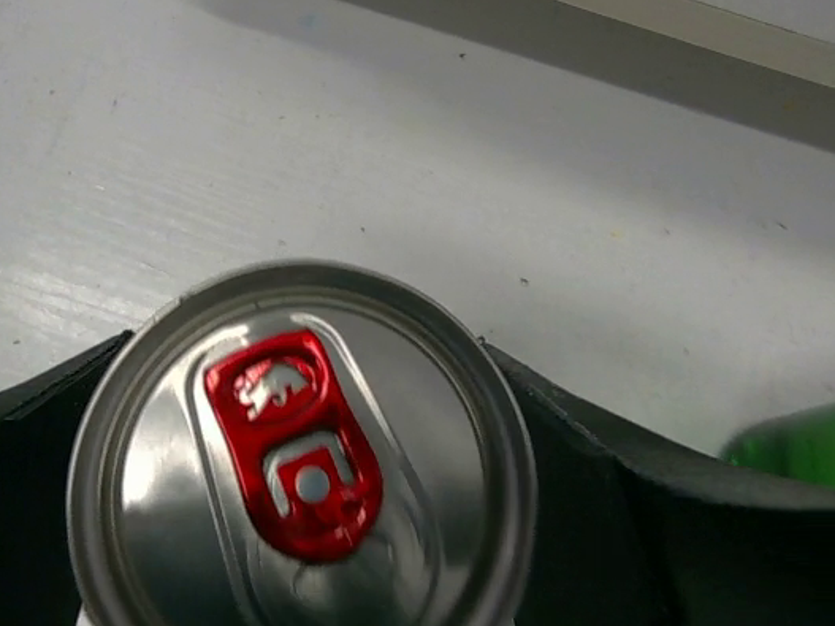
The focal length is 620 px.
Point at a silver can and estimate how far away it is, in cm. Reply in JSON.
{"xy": [305, 473], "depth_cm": 6.8}
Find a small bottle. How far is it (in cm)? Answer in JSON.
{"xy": [791, 446], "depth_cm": 19.0}
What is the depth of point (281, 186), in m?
0.22
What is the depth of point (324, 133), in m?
0.23
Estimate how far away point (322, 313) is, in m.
0.07
